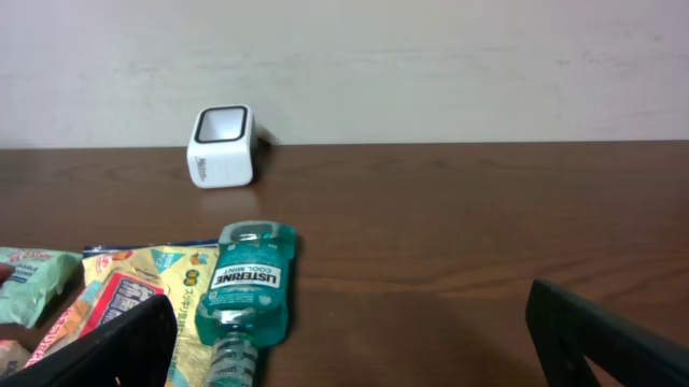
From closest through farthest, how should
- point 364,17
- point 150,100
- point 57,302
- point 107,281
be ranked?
point 107,281 → point 57,302 → point 364,17 → point 150,100

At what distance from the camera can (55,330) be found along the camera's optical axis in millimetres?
232

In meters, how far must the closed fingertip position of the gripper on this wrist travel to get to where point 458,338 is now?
0.22

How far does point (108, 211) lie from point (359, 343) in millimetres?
393

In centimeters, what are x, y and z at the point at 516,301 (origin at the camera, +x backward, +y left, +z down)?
(-30.4, -15.3, 9.6)

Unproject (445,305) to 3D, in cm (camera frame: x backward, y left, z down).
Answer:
(-30.5, -9.1, 10.0)

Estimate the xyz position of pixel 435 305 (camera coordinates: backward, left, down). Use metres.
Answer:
(-0.305, -0.082, 0.100)

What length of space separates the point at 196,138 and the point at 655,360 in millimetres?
529

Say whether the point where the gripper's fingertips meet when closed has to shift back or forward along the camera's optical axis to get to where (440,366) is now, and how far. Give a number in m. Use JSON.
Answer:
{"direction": "forward", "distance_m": 0.162}

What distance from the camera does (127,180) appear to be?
54.7 cm

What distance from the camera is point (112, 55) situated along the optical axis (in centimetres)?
57.3

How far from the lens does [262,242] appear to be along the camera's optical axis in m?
0.34

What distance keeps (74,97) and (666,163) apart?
3.163 ft

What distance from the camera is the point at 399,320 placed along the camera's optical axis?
294 millimetres

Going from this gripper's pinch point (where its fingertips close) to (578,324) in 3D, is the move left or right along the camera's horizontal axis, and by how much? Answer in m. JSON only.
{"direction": "right", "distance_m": 0.051}

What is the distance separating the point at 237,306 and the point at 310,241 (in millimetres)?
138

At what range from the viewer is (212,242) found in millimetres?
369

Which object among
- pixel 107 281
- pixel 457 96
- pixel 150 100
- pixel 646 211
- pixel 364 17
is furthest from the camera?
pixel 150 100

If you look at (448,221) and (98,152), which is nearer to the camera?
(448,221)

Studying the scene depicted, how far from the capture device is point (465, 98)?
21.74 inches

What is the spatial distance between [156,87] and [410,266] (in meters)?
0.52

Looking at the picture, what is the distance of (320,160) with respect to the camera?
1.874 feet

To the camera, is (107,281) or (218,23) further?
(218,23)

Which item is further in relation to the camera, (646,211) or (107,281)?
(646,211)

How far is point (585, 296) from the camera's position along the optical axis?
0.997 feet

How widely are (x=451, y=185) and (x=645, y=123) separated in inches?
13.72

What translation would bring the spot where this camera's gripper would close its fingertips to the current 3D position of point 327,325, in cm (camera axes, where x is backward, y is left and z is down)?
(-20.0, 1.1, 7.8)
